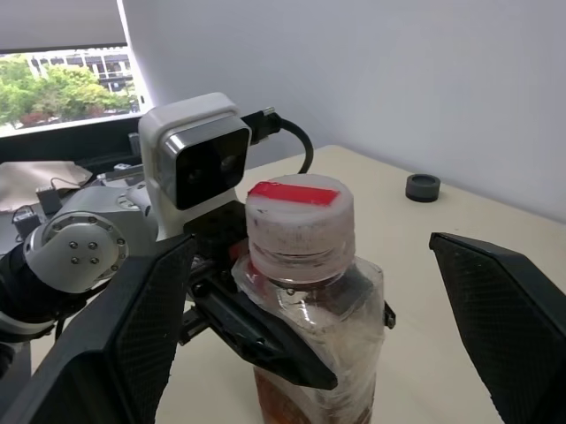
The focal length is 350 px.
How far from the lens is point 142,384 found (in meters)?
0.066

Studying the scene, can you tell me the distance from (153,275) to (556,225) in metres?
0.700

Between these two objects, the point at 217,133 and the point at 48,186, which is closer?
the point at 217,133

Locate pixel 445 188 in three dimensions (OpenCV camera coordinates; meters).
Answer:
(0.338, -0.048, 0.701)

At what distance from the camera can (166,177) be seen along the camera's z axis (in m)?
0.165

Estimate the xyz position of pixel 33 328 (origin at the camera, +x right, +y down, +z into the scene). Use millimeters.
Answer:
(-179, 85, 251)

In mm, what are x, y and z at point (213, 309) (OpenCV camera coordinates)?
(-30, 45, 161)

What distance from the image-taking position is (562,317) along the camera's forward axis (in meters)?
0.060

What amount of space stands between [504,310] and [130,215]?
21.9 cm

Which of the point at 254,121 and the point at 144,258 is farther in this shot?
the point at 254,121

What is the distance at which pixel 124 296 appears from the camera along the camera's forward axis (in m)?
0.066

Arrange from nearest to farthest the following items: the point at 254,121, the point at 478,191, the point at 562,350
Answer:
1. the point at 562,350
2. the point at 254,121
3. the point at 478,191

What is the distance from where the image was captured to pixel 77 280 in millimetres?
239

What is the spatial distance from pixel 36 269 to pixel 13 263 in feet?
0.070

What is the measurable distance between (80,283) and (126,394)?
213mm

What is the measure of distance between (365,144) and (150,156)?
739mm

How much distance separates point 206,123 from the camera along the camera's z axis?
0.163m

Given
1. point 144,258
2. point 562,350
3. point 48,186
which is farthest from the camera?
point 48,186

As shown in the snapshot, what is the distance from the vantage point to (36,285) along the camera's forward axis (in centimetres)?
23.5

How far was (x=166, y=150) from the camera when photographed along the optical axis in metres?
0.153

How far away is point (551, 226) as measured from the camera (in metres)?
0.571

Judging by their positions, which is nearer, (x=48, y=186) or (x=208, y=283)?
(x=208, y=283)

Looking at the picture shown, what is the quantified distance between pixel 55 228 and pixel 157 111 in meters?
0.129
